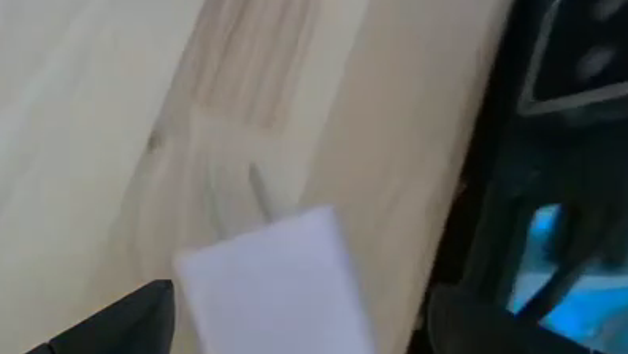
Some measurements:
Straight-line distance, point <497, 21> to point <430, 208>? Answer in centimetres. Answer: 7.1 cm
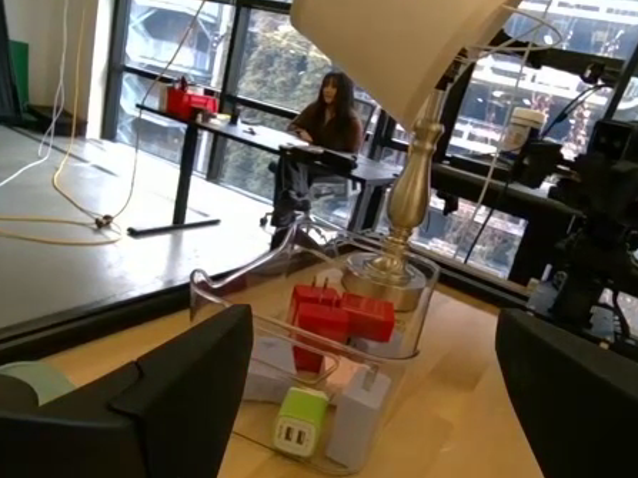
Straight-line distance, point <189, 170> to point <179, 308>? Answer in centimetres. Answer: 278.9 cm
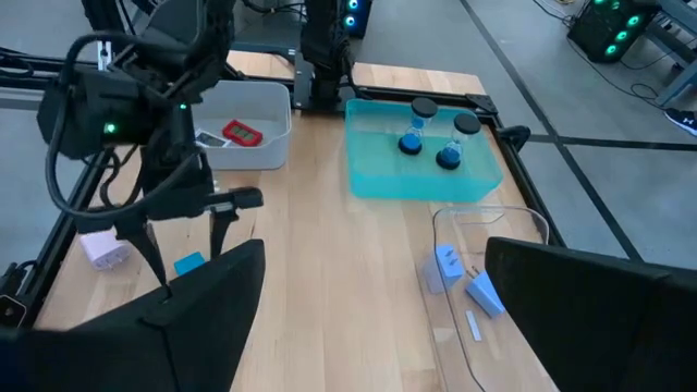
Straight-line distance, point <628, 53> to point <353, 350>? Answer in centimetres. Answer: 396.1 cm
